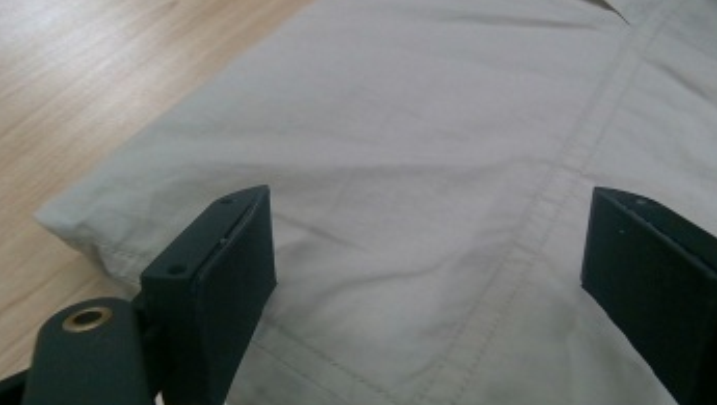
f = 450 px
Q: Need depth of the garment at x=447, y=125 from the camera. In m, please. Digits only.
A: 0.141
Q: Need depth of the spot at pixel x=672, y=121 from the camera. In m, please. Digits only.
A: 0.140
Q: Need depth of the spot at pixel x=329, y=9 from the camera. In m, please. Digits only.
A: 0.166
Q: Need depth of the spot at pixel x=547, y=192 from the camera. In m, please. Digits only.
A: 0.124
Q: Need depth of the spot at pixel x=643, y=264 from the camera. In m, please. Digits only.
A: 0.073
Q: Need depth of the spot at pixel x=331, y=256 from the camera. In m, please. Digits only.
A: 0.104
